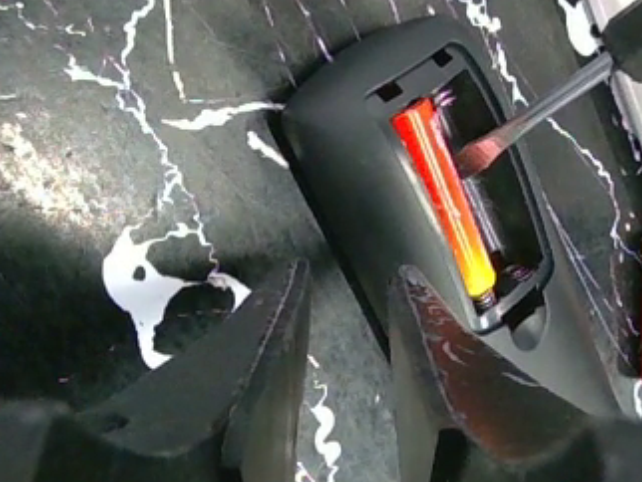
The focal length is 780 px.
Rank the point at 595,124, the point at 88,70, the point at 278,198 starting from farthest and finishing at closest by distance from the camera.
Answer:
1. the point at 595,124
2. the point at 278,198
3. the point at 88,70

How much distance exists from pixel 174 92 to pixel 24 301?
0.149 feet

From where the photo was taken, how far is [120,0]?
138 millimetres

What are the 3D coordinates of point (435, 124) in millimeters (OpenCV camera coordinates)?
(23, -23, 153)

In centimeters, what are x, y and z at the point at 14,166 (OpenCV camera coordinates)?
(-5.2, -1.3, 13.3)

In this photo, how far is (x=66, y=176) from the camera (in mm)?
137

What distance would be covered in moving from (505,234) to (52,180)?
9.2 cm

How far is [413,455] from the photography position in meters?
0.107

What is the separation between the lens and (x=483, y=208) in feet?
0.540

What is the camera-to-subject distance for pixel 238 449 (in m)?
0.072

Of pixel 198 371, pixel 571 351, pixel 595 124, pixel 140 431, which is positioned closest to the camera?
pixel 140 431

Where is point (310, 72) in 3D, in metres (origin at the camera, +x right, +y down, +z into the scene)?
(-0.002, -0.035, 0.159)

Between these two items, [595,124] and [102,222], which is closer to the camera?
[102,222]

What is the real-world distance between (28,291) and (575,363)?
0.390 feet

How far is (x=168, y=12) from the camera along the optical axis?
0.468ft

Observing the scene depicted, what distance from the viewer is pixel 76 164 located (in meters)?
0.138

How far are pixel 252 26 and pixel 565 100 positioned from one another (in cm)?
6.2

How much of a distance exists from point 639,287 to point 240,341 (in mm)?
152

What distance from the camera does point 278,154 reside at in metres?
0.157

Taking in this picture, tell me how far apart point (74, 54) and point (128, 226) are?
3.2 centimetres

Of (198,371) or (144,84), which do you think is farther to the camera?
(144,84)

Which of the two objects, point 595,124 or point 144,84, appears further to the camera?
point 595,124

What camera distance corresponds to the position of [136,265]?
14.5 centimetres
